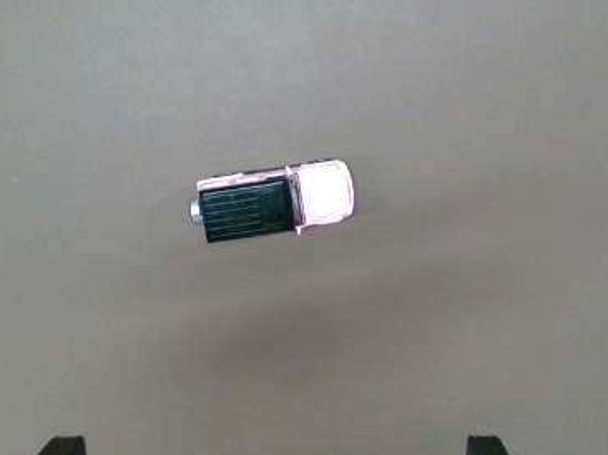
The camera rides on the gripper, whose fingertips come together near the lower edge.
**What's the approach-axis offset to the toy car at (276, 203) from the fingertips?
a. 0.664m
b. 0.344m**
b

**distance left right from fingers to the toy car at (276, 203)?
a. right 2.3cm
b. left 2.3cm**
b

